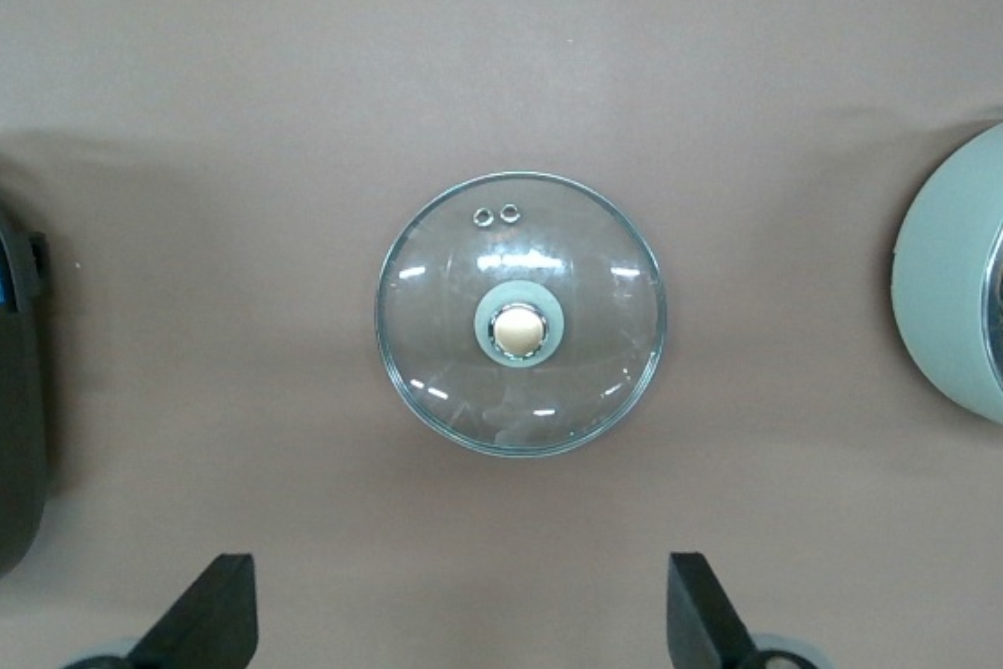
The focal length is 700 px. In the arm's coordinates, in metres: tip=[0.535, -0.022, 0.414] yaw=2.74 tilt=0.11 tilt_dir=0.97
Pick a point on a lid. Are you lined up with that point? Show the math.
Lid: pixel (524, 310)
Going straight down, the gripper lands at: (505, 285)
Gap right in the picture ≈ 0.015 m
Gap up in the picture ≈ -0.014 m
Picture right, in the arm's axes = (cos(yaw), sin(yaw)) = (cos(2.74), sin(2.74)) = (-0.920, 0.391)
Picture up, in the arm's axes = (-sin(yaw), cos(yaw)) = (-0.391, -0.920)
Move = gap right * picture right + gap up * picture up = 0.015 * (-0.920, 0.391) + (-0.014) * (-0.391, -0.920) = (-0.008, 0.019) m
Goal = tip + move = (0.535, -0.022) + (-0.008, 0.019) = (0.527, -0.003) m
Distance to move = sqrt((-0.008)^2 + 0.019^2) = 0.021 m
Lined up (within 0.02 m)? 0.021 >= 0.02, so no
